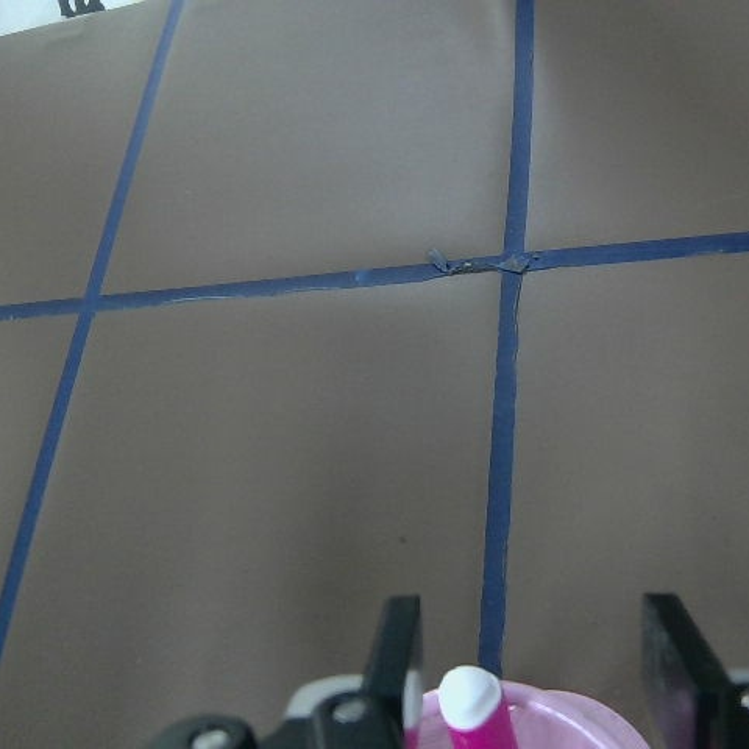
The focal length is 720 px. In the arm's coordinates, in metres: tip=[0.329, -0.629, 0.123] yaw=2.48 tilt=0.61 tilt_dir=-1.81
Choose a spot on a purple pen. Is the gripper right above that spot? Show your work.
Purple pen: pixel (470, 695)
Where the gripper would land: (604, 673)
Offset right in the picture ≈ -0.020 m
Offset up in the picture ≈ -0.010 m
Picture right, in the arm's axes = (cos(yaw), sin(yaw)) = (cos(2.48), sin(2.48)) = (-0.789, 0.614)
Picture up, in the arm's axes = (-sin(yaw), cos(yaw)) = (-0.614, -0.789)
Move = offset right * picture right + offset up * picture up = -0.020 * (-0.789, 0.614) + (-0.010) * (-0.614, -0.789) = (0.022, -0.004) m
Goal = tip + move = (0.329, -0.629) + (0.022, -0.004) = (0.351, -0.633) m
Length of the move = sqrt(0.022^2 + (-0.004)^2) = 0.022 m
Lined up (within 0.02 m)? 0.022 >= 0.02, so no
